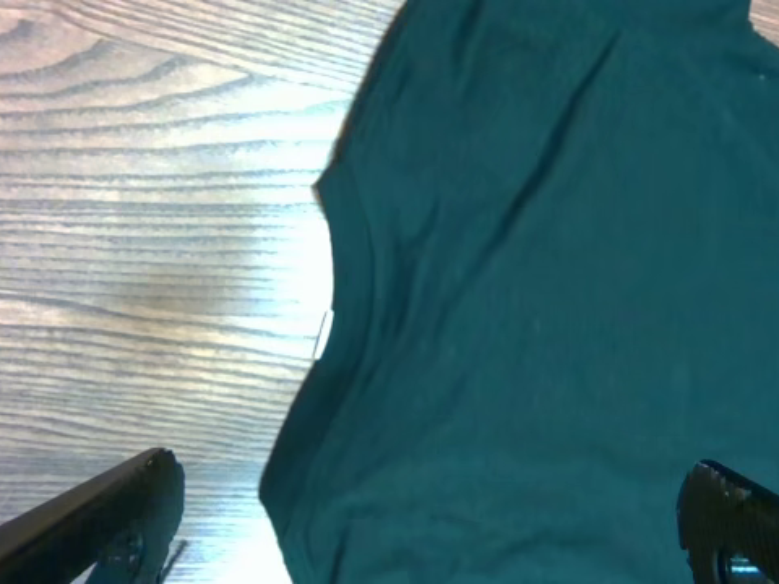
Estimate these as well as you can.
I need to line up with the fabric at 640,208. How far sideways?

Right: 12.7 centimetres.

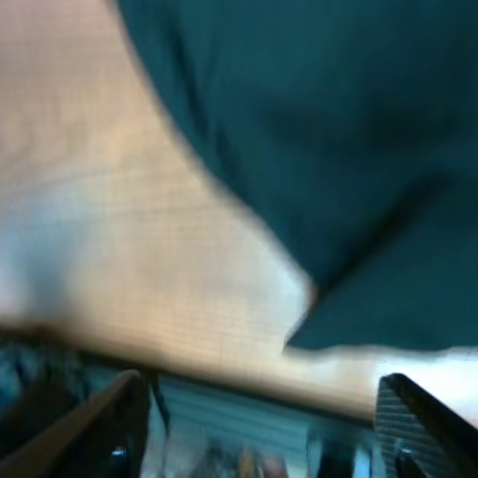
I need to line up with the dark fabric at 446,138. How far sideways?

Right: 8.3 centimetres.

